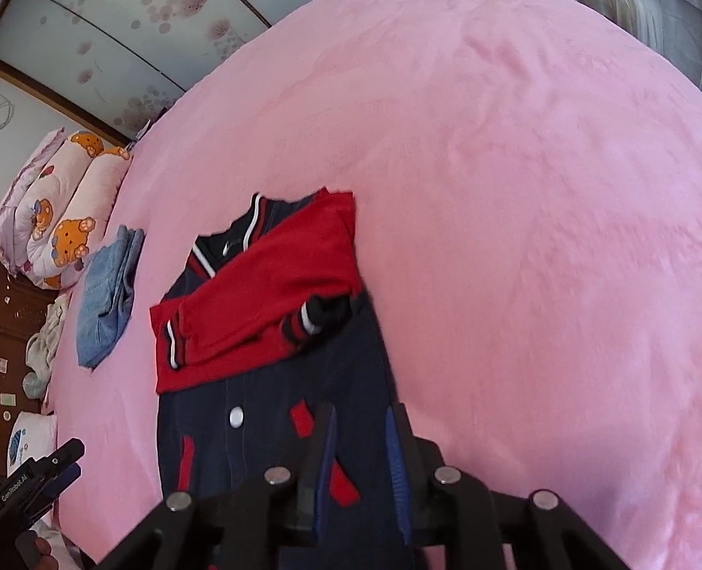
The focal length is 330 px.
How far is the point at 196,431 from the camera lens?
296 millimetres

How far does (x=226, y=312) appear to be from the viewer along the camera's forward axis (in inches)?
12.40

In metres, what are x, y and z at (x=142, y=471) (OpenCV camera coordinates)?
(-0.317, 0.263, 0.352)

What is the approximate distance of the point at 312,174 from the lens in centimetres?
34.9

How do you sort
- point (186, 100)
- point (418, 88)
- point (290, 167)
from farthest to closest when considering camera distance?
1. point (186, 100)
2. point (290, 167)
3. point (418, 88)

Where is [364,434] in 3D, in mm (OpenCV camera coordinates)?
(9, 101, 205)

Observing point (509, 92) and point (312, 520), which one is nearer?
point (312, 520)

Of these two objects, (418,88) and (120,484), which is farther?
(120,484)

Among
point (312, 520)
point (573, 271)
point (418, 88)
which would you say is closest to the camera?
point (312, 520)

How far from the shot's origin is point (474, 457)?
17.4 cm

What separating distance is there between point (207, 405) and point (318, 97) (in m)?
0.440

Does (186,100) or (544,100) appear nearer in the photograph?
(544,100)

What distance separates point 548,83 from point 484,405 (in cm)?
31.2

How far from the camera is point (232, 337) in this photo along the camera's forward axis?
0.296 meters

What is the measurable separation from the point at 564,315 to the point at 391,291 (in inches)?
4.92

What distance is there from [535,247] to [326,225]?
176mm

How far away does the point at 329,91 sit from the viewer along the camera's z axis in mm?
423

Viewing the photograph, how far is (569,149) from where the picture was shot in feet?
0.658

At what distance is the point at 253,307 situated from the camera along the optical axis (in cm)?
29.6

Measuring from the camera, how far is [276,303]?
0.916 feet

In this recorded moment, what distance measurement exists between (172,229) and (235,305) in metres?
0.325

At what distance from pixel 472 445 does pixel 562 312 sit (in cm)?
10.3

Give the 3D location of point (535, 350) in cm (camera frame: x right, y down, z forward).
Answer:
(11.6, 3.8, 17.8)
